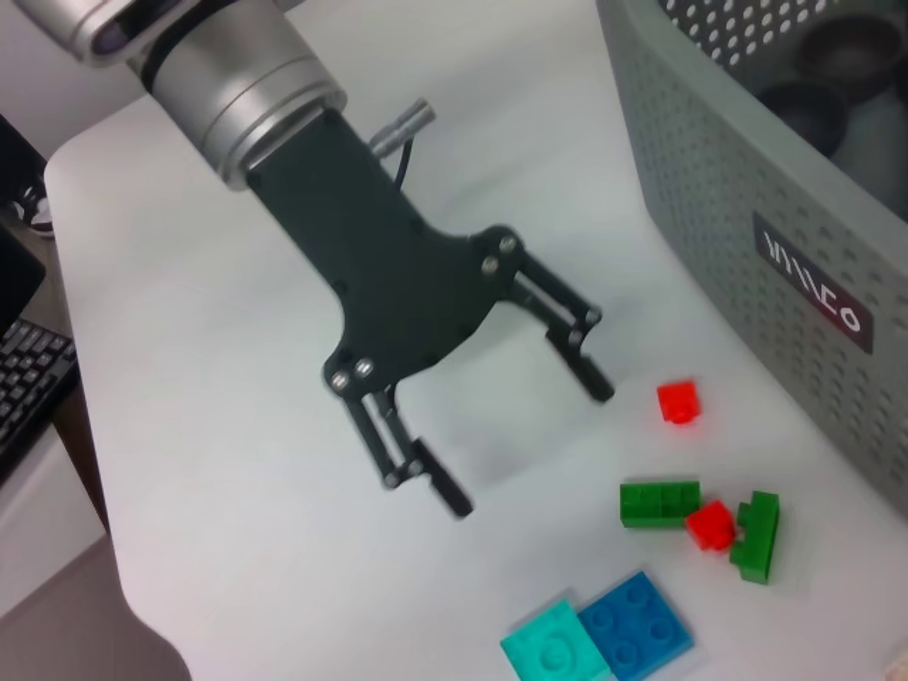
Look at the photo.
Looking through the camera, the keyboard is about 781 millimeters away.
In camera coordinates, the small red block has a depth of 360 millimeters.
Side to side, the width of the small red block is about 15 millimeters.
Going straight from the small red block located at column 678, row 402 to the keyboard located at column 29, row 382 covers 638 millimeters.
